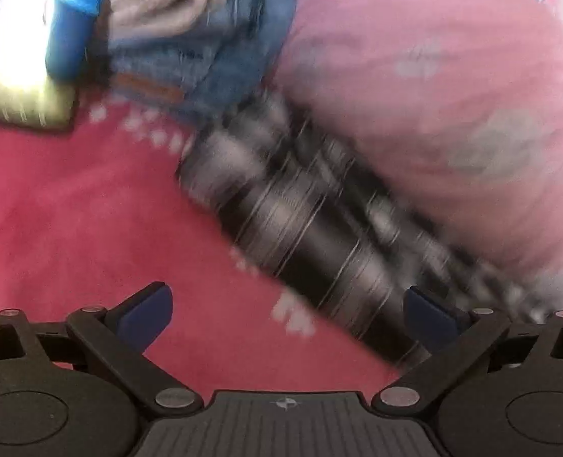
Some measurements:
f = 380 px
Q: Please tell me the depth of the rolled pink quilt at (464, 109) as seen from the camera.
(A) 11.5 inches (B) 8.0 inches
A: (A)
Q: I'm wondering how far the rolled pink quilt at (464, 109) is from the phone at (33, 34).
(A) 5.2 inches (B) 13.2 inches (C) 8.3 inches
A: (B)
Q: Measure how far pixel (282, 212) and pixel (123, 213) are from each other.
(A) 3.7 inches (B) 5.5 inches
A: (A)
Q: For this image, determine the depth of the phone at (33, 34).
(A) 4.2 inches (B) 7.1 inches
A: (B)
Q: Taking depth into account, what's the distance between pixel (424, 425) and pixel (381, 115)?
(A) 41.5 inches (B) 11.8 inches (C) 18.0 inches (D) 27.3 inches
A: (B)
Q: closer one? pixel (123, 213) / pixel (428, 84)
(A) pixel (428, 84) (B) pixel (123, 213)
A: (B)
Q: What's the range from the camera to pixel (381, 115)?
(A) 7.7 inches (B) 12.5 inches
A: (B)
